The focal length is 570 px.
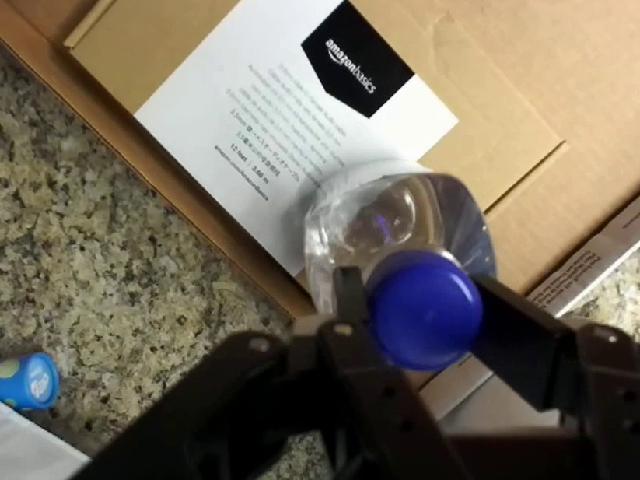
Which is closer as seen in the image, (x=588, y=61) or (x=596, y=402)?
(x=596, y=402)

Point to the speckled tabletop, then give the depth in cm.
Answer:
(40, 221), 36.0 cm

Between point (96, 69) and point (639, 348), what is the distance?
0.295m

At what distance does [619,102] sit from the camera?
33.4 cm

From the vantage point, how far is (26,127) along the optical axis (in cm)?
35.0

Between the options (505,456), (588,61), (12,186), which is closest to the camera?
(505,456)

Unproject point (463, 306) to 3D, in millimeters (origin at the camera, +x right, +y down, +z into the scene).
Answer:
(39, 18, 153)

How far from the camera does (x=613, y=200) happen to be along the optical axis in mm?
345

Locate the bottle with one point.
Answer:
(400, 236)

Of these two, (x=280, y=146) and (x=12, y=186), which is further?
(x=12, y=186)

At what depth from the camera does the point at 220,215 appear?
338 mm

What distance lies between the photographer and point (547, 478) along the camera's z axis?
0.280ft

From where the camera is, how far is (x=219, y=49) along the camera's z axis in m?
0.311

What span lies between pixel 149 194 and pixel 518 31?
23.8cm

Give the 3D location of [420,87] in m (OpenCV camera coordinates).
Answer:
(0.054, -0.083, 0.312)

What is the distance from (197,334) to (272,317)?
51 mm

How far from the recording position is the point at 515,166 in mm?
318

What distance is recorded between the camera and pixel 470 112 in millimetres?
313

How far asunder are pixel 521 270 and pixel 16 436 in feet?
1.028

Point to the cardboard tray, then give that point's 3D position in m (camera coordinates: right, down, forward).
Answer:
(623, 74), at (0.174, -0.095, 0.331)
